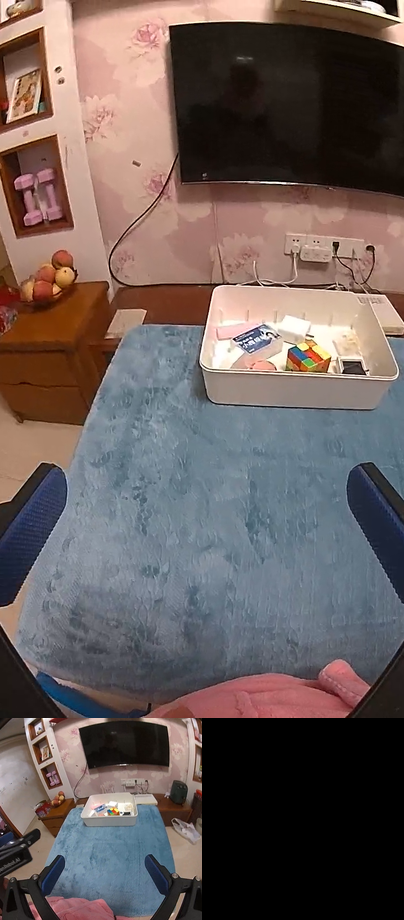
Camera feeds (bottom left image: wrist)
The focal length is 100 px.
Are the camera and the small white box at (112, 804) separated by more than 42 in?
Nope.
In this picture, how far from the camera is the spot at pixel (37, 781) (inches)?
82.5
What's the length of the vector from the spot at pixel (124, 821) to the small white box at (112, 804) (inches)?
7.8
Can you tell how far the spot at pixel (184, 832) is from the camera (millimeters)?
970
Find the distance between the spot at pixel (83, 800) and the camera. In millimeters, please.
1458
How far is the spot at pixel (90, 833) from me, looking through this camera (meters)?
0.531
